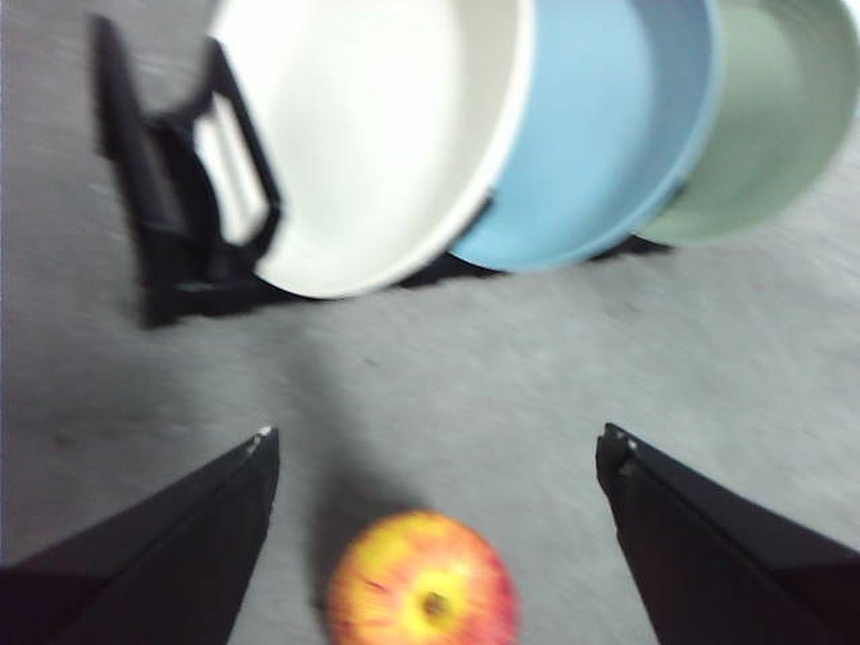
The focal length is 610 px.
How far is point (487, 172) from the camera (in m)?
0.247
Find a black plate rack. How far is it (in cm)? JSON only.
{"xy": [163, 202], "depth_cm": 25.1}
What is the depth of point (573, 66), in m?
0.364
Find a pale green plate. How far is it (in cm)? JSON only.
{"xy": [766, 121], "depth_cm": 43.3}
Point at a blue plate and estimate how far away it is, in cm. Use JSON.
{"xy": [605, 149], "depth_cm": 34.7}
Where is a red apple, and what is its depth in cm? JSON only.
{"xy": [423, 585], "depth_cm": 22.9}
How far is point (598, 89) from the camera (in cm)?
35.4
